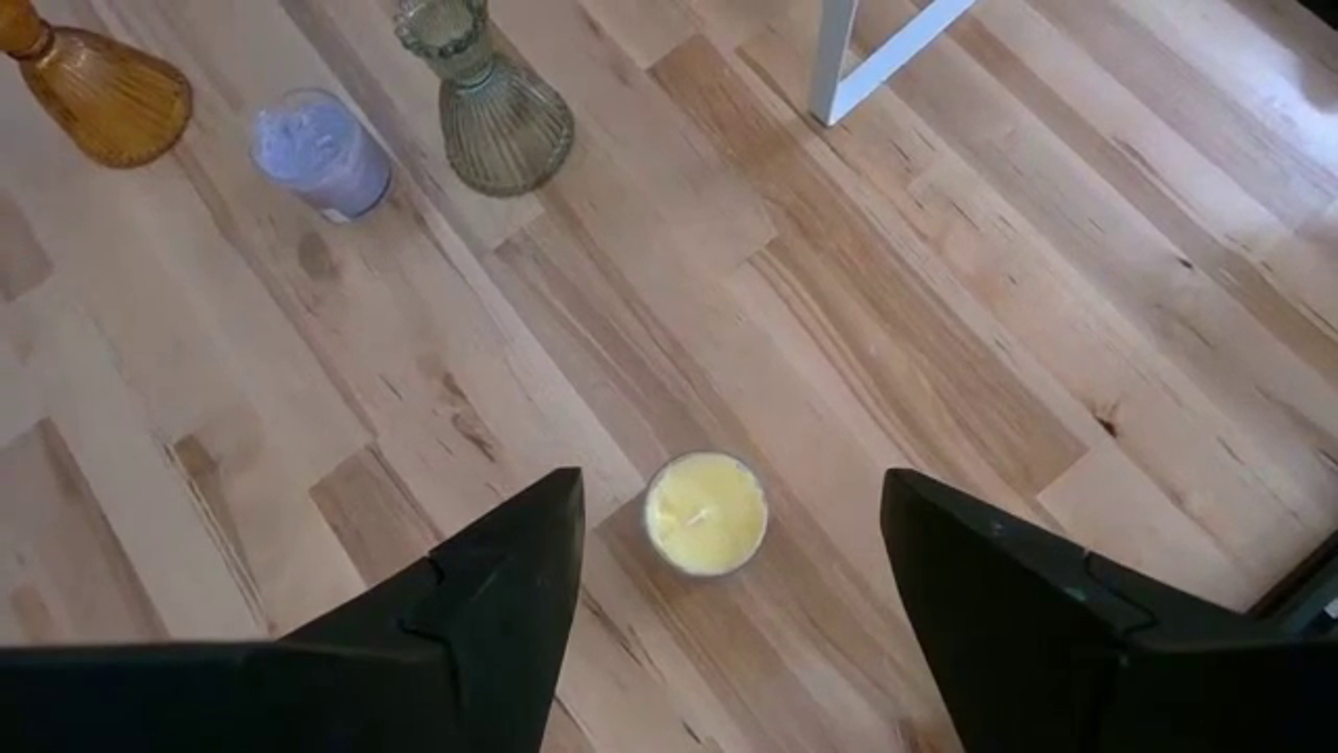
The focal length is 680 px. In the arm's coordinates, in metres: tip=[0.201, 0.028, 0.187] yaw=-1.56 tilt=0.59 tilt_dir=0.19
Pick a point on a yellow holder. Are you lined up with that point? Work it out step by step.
Yellow holder: at (705, 513)
Where the gripper would land: (760, 518)
Gap right in the image ≈ -0.022 m
Gap up in the image ≈ 0.002 m
Image right, in the arm's axes = (cos(yaw), sin(yaw)) = (cos(-1.56), sin(-1.56)) = (0.011, -1.000)
Image up, in the arm's axes = (-sin(yaw), cos(yaw)) = (1.000, 0.011)
Move = gap right · image right + gap up · image up = -0.022 · (0.011, -1.000) + 0.002 · (1.000, 0.011) = (0.002, 0.022) m
Goal = tip + move = (0.201, 0.028) + (0.002, 0.022) = (0.203, 0.050) m
Distance to move = √(0.002² + 0.022²) = 0.022 m
Lined up (within 0.02 m)? 0.022 ≥ 0.02, so no
